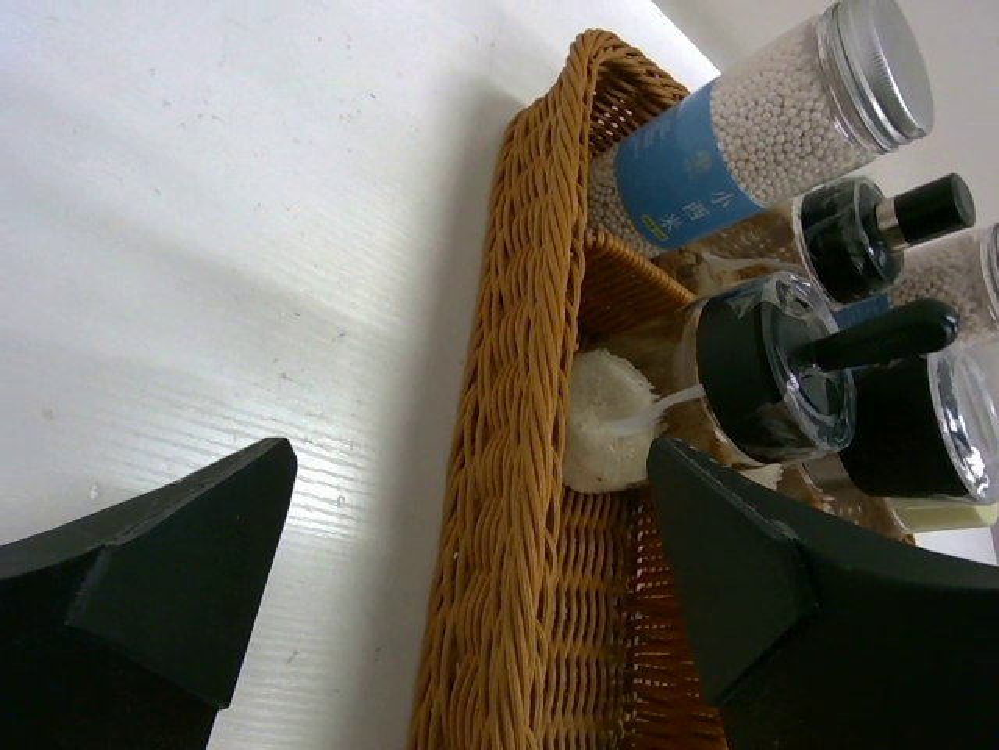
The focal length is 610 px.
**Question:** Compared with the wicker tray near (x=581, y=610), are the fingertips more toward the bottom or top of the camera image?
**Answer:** top

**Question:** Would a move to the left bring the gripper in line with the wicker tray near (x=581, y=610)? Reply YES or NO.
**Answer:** NO

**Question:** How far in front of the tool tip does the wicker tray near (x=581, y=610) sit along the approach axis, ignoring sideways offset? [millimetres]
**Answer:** 6 mm

